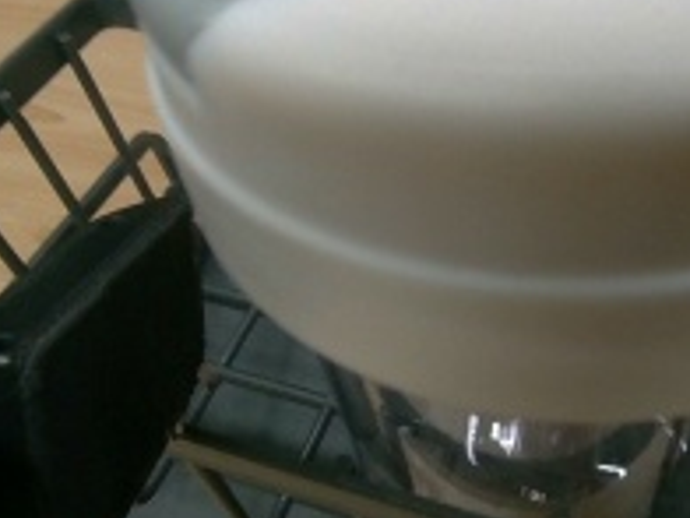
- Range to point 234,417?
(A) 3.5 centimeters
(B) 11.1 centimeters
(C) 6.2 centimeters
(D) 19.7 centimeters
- D
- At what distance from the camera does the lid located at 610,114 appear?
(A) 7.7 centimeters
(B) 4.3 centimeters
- B
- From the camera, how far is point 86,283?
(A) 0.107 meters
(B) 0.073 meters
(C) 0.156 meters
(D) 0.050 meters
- B
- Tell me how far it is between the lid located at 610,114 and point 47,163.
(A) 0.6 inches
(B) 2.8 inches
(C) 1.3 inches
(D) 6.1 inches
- D
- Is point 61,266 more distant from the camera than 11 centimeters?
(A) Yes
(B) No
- B
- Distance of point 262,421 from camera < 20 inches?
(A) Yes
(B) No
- A
